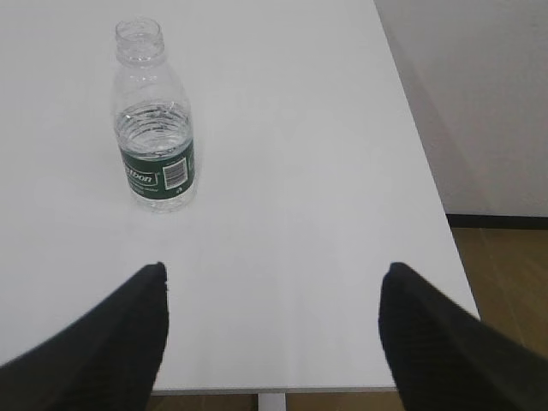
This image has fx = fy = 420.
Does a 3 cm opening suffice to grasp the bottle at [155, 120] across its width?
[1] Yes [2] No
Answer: 2
